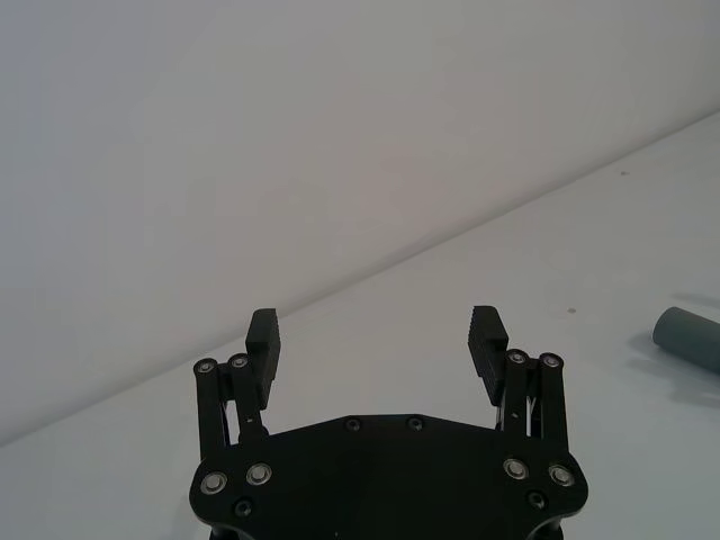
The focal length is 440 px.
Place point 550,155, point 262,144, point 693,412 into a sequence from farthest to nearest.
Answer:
point 550,155 > point 262,144 > point 693,412

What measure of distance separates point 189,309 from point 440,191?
280mm

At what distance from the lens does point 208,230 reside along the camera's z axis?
1.261 feet

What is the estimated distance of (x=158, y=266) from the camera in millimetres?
379

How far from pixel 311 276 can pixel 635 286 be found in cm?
29.4

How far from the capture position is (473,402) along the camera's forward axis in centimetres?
30.7

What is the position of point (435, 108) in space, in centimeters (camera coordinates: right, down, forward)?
(7.5, -15.9, 42.9)

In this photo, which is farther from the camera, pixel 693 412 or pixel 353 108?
pixel 353 108

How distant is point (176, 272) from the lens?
15.32 inches

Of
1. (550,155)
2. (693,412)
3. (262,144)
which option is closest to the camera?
(693,412)

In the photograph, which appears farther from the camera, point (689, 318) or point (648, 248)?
point (648, 248)

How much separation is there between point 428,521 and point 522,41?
466 mm

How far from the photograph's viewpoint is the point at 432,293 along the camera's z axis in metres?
0.420

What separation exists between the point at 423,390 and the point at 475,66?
310mm

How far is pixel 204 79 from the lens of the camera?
330 millimetres

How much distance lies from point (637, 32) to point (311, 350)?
0.503m

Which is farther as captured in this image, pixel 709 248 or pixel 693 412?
pixel 709 248

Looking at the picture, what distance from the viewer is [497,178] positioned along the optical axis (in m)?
0.496

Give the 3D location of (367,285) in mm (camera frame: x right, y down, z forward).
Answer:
(9, 14, 460)

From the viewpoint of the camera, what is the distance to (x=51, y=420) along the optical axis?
0.389 m

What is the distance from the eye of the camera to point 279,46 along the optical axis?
34.3 centimetres

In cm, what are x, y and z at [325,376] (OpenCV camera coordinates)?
(-2.7, 8.4, 35.5)

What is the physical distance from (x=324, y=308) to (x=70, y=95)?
0.265 meters
